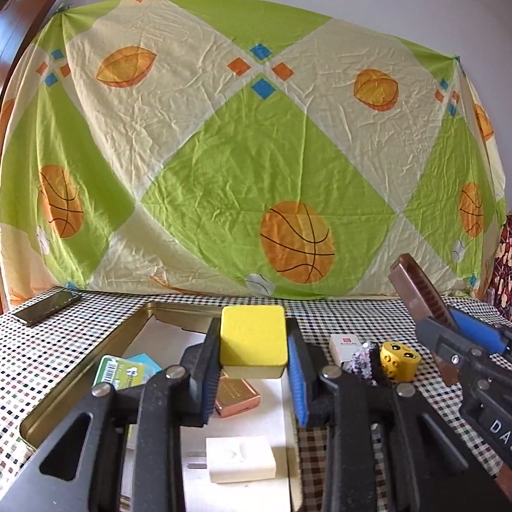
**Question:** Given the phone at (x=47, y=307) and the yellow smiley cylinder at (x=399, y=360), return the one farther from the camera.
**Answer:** phone

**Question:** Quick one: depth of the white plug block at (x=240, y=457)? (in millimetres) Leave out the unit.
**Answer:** 133

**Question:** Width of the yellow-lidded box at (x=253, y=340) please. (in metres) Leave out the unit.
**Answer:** 0.028

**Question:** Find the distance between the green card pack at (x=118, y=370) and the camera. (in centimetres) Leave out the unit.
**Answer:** 17.2

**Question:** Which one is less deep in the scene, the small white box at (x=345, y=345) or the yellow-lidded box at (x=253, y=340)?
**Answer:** yellow-lidded box

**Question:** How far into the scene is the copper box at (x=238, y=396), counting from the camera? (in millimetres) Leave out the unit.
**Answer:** 208

